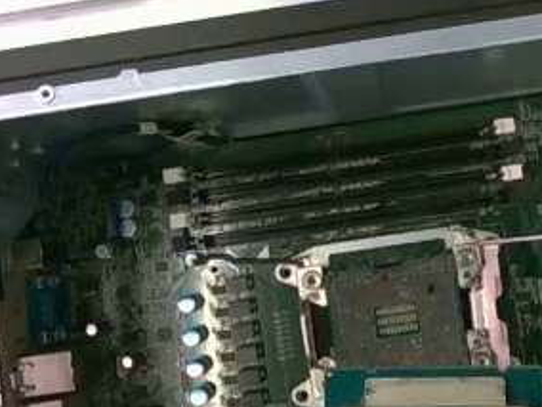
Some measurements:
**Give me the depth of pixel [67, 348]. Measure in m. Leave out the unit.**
0.341

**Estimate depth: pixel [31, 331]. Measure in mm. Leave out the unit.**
354

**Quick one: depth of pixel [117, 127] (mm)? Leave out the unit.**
307

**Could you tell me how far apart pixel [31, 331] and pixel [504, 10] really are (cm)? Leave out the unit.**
25.5

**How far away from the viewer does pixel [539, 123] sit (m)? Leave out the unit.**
0.332

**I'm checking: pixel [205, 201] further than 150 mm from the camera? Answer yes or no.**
Yes.

